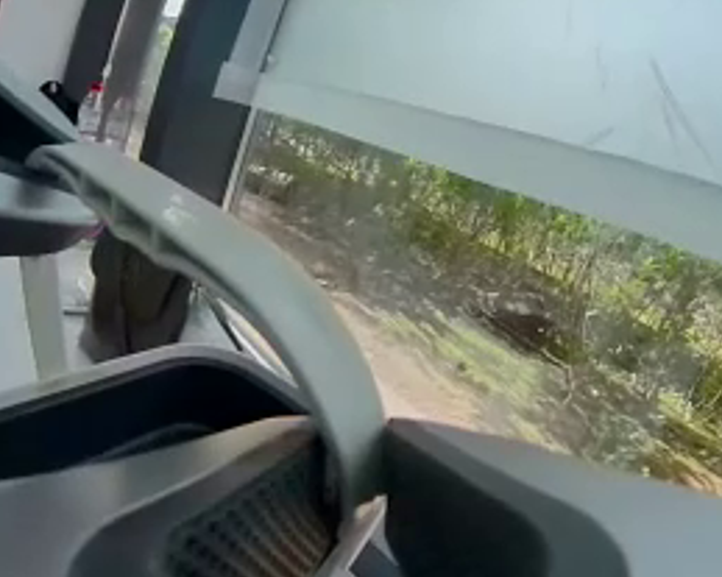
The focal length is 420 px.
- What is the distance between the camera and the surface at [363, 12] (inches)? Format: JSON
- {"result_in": 16.2}
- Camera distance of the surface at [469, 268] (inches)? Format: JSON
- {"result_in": 14.6}
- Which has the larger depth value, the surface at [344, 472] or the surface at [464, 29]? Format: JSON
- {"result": "surface at [464, 29]"}
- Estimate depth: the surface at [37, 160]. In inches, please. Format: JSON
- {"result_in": 4.9}
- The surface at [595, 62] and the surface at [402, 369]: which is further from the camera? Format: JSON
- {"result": "surface at [402, 369]"}
